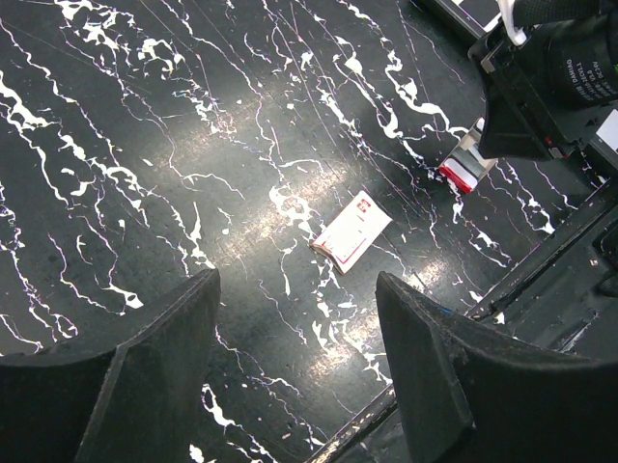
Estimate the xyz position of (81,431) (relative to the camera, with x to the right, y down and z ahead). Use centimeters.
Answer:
(-3.6, 3.2, 6.1)

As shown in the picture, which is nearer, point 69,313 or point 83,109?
point 69,313

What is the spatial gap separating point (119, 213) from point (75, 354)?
293mm

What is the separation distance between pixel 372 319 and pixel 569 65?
0.762 ft

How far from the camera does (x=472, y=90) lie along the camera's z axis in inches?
15.30

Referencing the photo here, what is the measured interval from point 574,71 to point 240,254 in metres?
0.27

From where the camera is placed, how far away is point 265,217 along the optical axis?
344 millimetres

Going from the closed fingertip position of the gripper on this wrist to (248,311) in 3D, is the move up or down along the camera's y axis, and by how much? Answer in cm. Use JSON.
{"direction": "down", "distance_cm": 4.8}

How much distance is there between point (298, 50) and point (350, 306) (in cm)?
25.5

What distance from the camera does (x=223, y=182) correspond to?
1.135ft

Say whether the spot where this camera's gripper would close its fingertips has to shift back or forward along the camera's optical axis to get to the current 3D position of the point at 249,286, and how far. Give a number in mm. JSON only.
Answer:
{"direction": "forward", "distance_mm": 183}

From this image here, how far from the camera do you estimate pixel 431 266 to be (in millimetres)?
352

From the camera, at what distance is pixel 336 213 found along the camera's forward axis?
0.35 metres

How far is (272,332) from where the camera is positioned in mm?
328

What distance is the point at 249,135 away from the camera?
356mm

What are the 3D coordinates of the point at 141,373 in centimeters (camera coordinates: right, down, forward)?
(-3.3, 2.9, 7.8)

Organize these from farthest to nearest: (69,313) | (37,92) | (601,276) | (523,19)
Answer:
(601,276) → (37,92) → (69,313) → (523,19)

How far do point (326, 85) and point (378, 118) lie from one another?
0.197ft

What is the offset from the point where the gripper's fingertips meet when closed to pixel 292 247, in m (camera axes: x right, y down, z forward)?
(-0.007, -0.007, 0.193)

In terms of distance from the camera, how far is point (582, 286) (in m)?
0.37

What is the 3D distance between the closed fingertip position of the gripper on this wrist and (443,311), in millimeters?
63

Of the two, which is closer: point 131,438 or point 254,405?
point 131,438

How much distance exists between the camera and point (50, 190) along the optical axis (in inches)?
12.96

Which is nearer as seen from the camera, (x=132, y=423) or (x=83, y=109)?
(x=132, y=423)

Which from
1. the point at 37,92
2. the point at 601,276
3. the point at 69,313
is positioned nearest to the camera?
the point at 69,313

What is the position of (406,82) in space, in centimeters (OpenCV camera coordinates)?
(10.6, -15.5, 38.2)

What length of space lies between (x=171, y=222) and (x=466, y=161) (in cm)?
28.5
